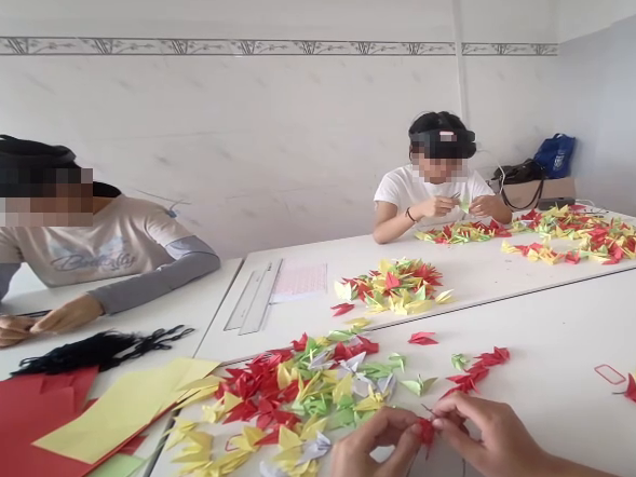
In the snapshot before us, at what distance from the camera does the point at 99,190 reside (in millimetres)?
1205

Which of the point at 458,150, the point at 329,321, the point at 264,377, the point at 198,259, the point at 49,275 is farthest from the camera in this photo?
the point at 49,275

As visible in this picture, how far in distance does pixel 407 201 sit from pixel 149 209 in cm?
73.9

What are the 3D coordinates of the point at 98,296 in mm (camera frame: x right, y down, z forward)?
(-435, 165, 969)

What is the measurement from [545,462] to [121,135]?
2369 mm

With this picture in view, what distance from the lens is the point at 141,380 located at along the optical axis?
67.4cm

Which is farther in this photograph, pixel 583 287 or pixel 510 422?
pixel 583 287

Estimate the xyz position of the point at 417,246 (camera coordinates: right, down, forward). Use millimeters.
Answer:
(293, 31, 1001)

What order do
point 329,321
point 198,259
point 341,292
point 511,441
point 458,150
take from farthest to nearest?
point 198,259 > point 458,150 > point 341,292 > point 329,321 > point 511,441

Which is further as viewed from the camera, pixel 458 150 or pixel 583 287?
pixel 458 150

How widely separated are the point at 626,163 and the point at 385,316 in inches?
70.03

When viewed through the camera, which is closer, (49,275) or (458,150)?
(458,150)

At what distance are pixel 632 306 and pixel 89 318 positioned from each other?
3.670 feet

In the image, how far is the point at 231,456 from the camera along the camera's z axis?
17.72 inches

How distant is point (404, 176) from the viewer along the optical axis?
112.2 centimetres

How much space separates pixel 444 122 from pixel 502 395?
0.868 metres

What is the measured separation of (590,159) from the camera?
164.2 centimetres

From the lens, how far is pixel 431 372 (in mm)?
481

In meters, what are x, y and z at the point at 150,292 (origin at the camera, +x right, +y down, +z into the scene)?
(-0.365, 0.170, 1.026)

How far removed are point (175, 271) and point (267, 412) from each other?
2.123ft

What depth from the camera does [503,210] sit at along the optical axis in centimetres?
103.2

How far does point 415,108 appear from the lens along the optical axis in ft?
6.196

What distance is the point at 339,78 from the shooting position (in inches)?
70.96
